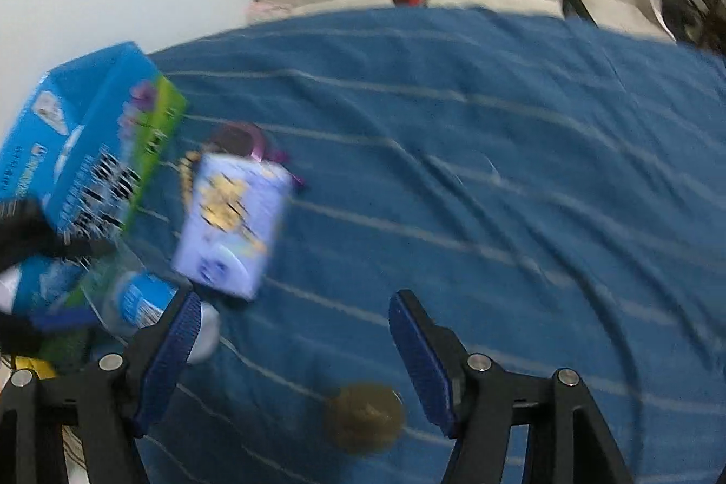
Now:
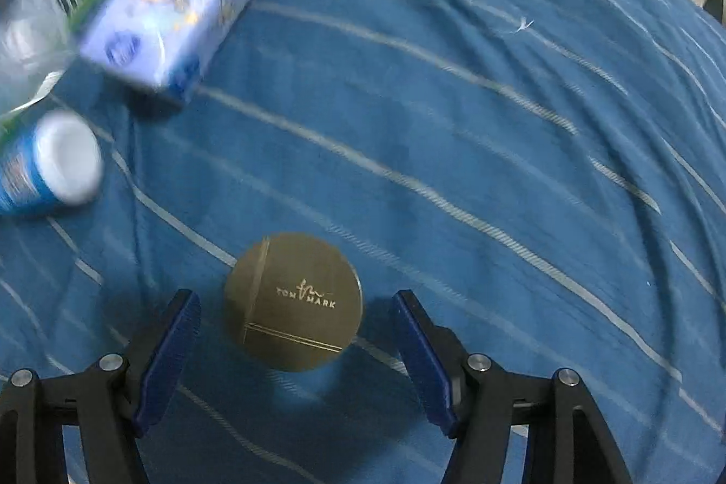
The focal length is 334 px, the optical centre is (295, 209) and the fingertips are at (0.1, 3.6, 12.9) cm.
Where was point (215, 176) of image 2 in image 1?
[298, 346]
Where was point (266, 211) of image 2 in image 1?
[338, 365]
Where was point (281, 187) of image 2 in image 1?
[344, 348]
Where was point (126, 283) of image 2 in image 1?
[250, 420]
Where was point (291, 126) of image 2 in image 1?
[345, 307]
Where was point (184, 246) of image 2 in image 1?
[288, 393]
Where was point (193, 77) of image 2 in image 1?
[266, 278]
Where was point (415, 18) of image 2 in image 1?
[415, 203]
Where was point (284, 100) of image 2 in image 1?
[335, 288]
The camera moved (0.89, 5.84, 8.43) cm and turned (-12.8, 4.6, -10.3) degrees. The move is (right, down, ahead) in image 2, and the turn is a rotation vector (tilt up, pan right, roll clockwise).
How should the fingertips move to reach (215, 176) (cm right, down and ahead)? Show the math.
In image 1: (298, 346)
Lens distortion: too large to triangulate
Depth by eye ≈ 14.9 cm
Right of the camera = (x - centre x) · depth / focal length = (215 - 295) · 14.9 / 334 = -3.6 cm
Down from the camera = (y - centre y) · depth / focal length = (176 - 209) · 14.9 / 334 = -1.5 cm
Offset = (right, down, depth) - fingertips = (-3.6, -1.5, 14.9) - (0.1, 3.6, 12.9) = (-3.7, -5.1, 2.0) cm
Would the fingertips close on that exact spot? no
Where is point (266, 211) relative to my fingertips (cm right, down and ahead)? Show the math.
In image 1: (338, 365)
Lens distortion: too large to triangulate
Depth by eye ≈ 14.0 cm
Right of the camera = (x - centre x) · depth / focal length = (266 - 295) · 14.0 / 334 = -1.2 cm
Down from the camera = (y - centre y) · depth / focal length = (211 - 209) · 14.0 / 334 = 0.1 cm
Offset = (right, down, depth) - fingertips = (-1.2, 0.1, 14.0) - (0.1, 3.6, 12.9) = (-1.3, -3.5, 1.1) cm
Would the fingertips close on that exact spot? no
